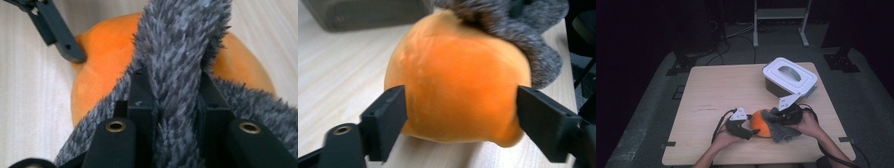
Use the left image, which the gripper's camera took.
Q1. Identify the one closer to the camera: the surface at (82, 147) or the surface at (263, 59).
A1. surface at (82, 147)

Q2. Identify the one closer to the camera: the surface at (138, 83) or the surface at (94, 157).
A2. surface at (94, 157)

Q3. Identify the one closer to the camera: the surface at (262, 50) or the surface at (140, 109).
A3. surface at (140, 109)

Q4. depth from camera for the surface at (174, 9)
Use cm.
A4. 8.9

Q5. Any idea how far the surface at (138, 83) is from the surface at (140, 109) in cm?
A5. 1.5

